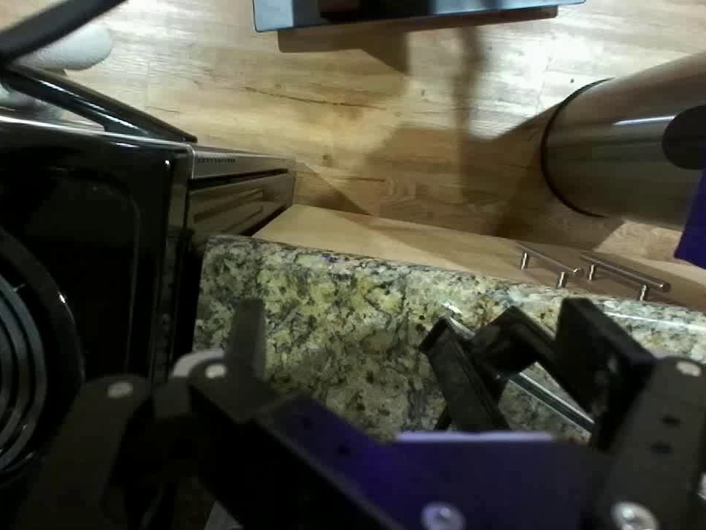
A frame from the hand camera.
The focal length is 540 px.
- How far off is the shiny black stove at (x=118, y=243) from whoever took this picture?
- 344 mm
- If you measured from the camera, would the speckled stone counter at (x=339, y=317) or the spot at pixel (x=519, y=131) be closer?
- the speckled stone counter at (x=339, y=317)
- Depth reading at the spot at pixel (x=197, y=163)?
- 402 mm
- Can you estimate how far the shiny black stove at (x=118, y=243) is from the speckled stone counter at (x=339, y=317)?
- 170 mm
